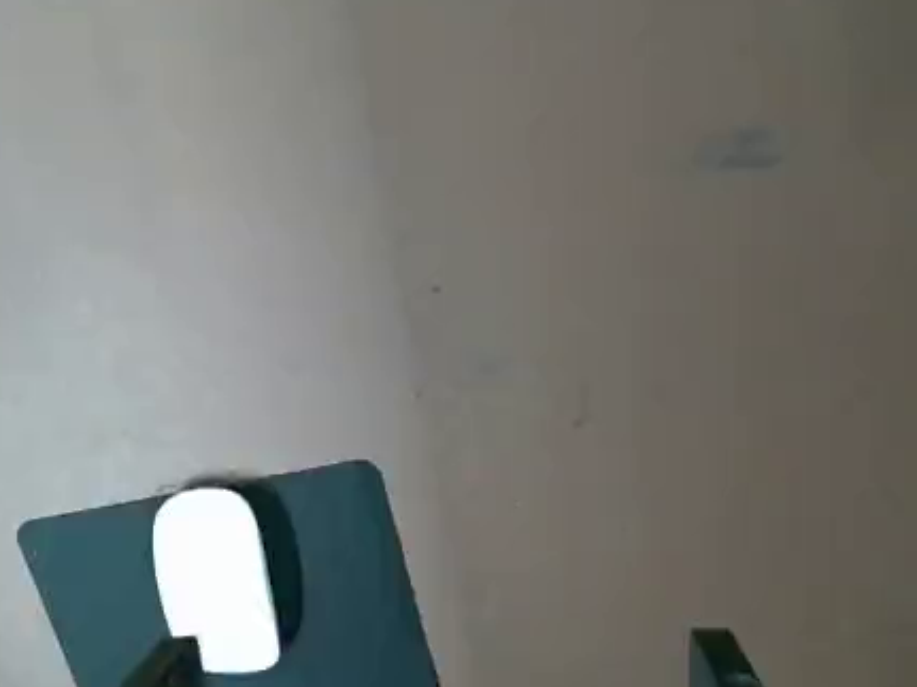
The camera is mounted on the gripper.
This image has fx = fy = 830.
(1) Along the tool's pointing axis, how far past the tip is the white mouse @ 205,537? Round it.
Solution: 26 centimeters.
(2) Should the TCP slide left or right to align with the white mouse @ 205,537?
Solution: Left.
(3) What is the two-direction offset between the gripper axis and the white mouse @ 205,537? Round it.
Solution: Left 14 centimeters, then down 7 centimeters.
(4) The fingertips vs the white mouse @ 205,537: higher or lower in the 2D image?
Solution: Lower.
